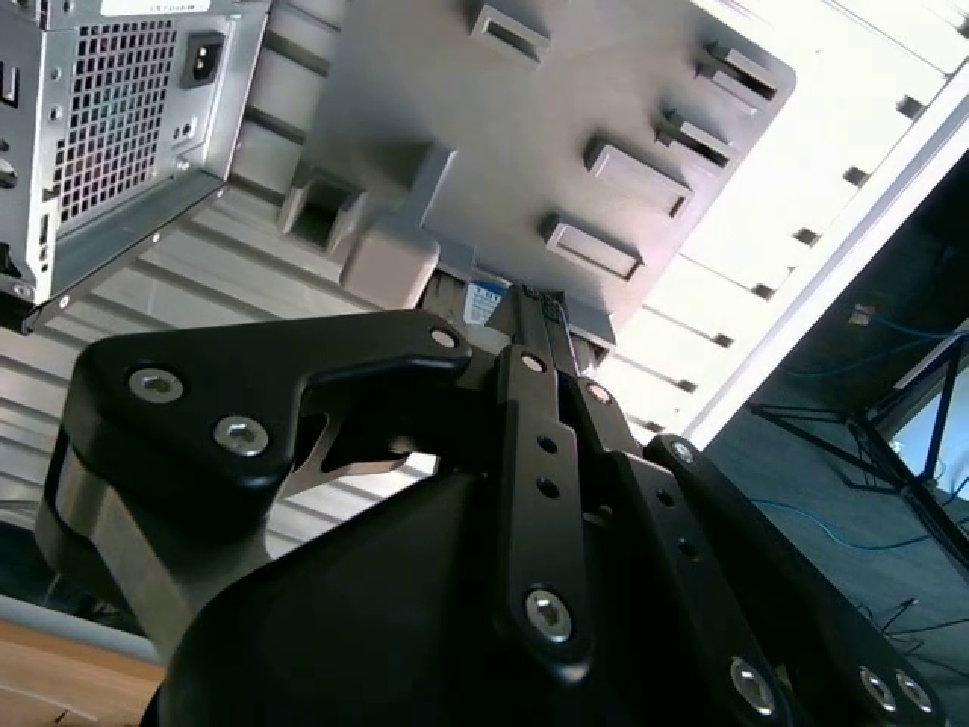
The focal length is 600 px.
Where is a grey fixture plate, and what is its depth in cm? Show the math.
Position in the image: (550, 112)
Edges: (336, 56), (722, 187)
Size in pixels = sqrt((722 - 336)**2 + (187 - 56)**2) = 408 px
Real size ~ 21.7 cm
Distance from the camera = focal length * real size / size in pixels = 600 * 21.7 / 408 = 31.9 cm
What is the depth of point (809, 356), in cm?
130.1
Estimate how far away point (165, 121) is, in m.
0.269
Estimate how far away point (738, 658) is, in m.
0.069
